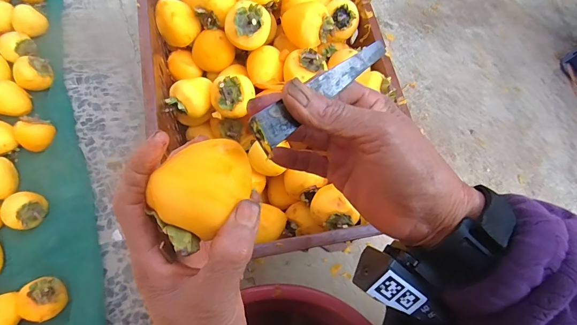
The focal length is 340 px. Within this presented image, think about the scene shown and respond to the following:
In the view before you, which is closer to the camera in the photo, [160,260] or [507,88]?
[160,260]

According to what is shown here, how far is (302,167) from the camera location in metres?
0.266

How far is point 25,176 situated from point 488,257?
697mm

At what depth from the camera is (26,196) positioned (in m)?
0.533

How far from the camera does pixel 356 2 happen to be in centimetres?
52.8

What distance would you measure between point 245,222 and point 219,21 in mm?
397

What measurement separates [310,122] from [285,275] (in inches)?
16.83

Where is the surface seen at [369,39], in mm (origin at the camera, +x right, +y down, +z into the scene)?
(123, -186, 508)

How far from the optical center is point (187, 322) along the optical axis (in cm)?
18.8

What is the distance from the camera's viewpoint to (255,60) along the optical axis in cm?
50.0

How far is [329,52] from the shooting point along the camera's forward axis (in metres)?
0.540

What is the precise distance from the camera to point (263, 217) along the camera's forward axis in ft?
1.494

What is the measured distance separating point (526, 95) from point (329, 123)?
2.843 ft

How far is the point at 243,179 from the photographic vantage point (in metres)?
0.206

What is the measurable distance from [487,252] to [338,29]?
0.408 metres

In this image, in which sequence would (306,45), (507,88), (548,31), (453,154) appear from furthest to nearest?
(548,31) → (507,88) → (453,154) → (306,45)

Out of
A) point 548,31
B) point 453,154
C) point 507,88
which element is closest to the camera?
point 453,154

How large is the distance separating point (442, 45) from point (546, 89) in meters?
0.312

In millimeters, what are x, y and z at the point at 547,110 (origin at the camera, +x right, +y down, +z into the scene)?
(644, -130, 836)

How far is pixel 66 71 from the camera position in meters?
0.660

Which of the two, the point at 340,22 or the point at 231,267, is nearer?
the point at 231,267

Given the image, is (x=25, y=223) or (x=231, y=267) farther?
(x=25, y=223)

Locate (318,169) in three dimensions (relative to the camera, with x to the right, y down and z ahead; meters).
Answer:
(0.024, 0.005, 0.267)
